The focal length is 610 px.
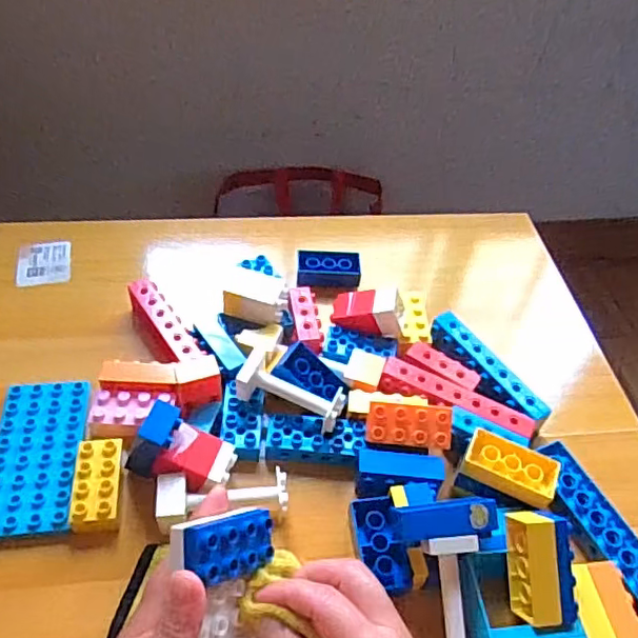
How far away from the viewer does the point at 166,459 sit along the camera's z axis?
437 millimetres

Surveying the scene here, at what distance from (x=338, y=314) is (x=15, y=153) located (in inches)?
29.85

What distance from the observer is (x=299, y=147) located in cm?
114.0

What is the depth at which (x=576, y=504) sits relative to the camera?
46.2 cm

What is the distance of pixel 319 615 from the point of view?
0.33 meters

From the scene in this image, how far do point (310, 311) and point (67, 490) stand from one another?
0.25 meters

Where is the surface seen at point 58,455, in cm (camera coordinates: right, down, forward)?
(-19.9, 10.4, 46.8)

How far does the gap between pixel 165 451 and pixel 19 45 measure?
83.3cm

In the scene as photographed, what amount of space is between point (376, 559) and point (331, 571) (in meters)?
0.07

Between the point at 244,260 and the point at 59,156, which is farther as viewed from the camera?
the point at 59,156

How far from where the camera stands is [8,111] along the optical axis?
1.00 meters

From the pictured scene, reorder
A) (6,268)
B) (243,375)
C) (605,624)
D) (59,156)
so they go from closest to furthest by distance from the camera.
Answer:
(605,624) → (243,375) → (6,268) → (59,156)

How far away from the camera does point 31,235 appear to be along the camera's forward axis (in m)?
0.64

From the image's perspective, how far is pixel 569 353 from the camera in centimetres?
62.4

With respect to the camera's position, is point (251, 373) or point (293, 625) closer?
point (293, 625)

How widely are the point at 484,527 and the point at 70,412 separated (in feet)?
1.07

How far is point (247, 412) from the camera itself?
497 millimetres

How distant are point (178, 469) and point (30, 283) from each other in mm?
277

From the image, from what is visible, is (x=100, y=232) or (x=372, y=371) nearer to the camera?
(x=372, y=371)

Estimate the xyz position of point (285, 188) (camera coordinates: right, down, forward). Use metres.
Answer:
(-0.061, -0.238, 1.124)

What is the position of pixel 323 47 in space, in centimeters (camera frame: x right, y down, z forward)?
(0.8, -48.4, 109.6)

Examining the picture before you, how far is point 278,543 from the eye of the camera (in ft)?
1.47

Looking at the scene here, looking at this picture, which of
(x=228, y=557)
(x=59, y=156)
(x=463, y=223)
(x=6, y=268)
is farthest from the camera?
(x=59, y=156)
